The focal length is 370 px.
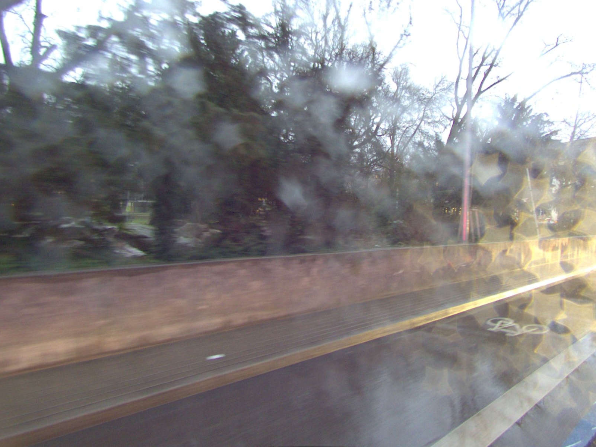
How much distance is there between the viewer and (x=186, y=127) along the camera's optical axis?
6.08 m

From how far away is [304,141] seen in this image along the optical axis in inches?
263

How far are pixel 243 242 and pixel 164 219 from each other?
8.23 feet

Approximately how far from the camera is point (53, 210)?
18.1ft

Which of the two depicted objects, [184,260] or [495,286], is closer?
[184,260]

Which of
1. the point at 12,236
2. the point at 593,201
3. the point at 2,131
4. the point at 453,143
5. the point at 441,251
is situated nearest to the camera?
the point at 2,131

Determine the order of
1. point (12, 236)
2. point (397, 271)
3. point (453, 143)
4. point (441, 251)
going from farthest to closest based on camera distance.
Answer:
point (453, 143) → point (441, 251) → point (397, 271) → point (12, 236)

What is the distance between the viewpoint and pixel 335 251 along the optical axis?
7817mm

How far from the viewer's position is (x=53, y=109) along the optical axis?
17.6ft

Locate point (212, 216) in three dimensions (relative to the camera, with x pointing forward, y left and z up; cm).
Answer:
(617, 141, 10)

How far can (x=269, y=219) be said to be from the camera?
6.37 metres

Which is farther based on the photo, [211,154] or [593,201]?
[593,201]

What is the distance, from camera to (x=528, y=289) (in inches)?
314

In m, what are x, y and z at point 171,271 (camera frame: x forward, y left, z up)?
(7.83, 2.64, -0.97)

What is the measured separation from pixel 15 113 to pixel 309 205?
464cm

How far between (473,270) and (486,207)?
8241mm

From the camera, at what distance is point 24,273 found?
3.40 metres

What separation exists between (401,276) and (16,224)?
226 inches

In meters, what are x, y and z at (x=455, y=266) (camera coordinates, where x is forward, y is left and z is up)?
(7.85, -3.39, -0.88)

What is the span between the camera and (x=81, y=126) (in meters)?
6.78

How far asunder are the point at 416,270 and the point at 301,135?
10.8ft

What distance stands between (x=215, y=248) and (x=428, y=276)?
4.11 m

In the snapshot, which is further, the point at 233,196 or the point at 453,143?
the point at 453,143
